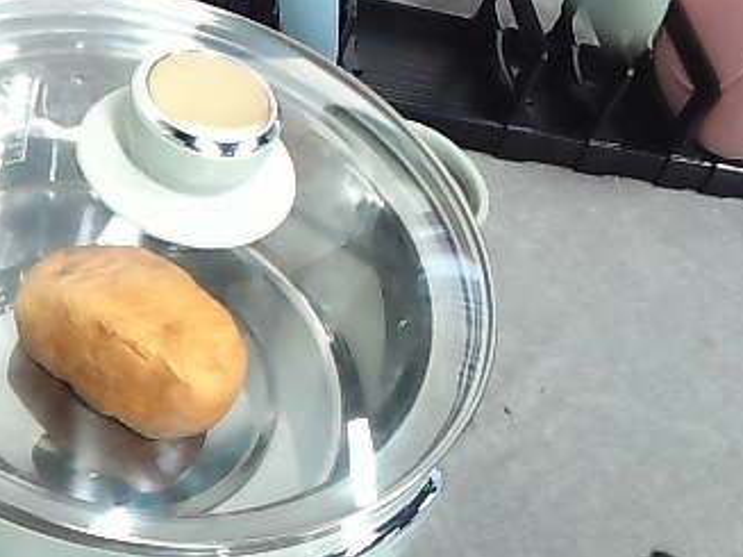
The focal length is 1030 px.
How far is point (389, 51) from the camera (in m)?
0.693
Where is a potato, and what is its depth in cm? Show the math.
Position in the image: (117, 321)
Edges: (43, 260), (225, 411)
Size in the image = √((225 - 43)² + (411 - 260)²) = 236 px
Physical size ≈ 8.9 cm
Depth = focal length · physical size / size in the image = 1030 · 8.9 / 236 = 38.8 cm
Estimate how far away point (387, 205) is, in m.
0.420
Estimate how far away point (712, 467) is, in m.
0.555
